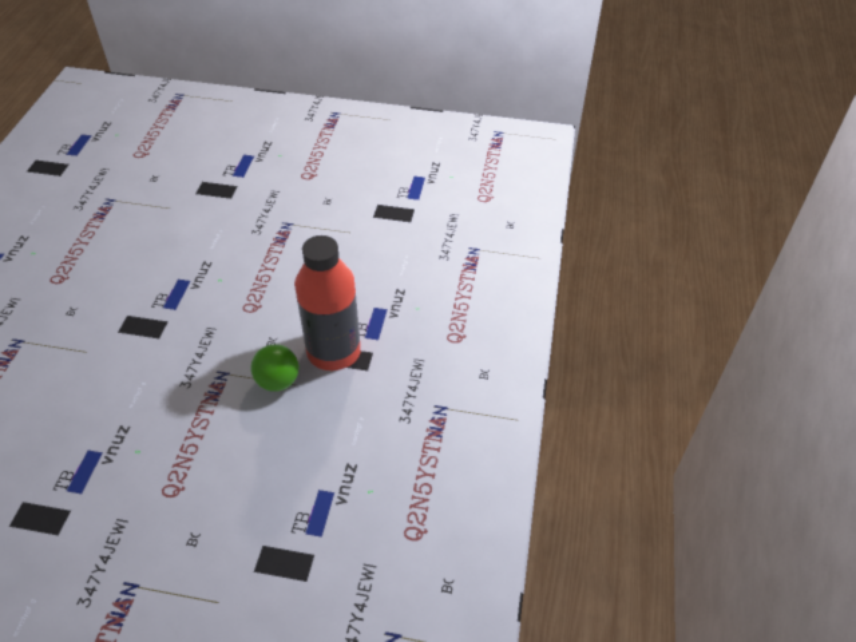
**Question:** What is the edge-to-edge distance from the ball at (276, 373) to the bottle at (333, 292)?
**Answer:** ~0.6 inches

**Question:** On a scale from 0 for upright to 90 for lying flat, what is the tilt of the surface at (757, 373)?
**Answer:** ~0 degrees

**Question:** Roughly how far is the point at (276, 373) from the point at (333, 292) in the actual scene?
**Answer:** ~3.7 inches

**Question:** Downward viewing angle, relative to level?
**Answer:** ~50 degrees

